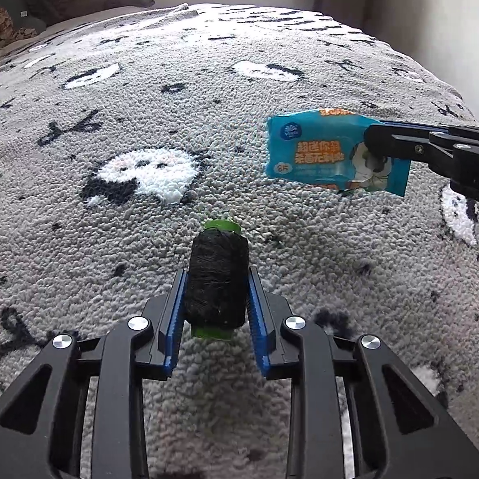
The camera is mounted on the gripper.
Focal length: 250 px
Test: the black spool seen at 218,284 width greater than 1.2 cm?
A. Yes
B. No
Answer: A
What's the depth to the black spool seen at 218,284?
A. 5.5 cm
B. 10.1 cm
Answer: B
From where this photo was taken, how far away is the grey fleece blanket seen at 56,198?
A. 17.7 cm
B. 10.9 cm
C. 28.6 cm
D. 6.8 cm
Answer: A
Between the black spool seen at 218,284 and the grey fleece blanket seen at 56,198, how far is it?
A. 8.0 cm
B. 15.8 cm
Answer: B
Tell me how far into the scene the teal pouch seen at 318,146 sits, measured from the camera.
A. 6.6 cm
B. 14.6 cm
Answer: B
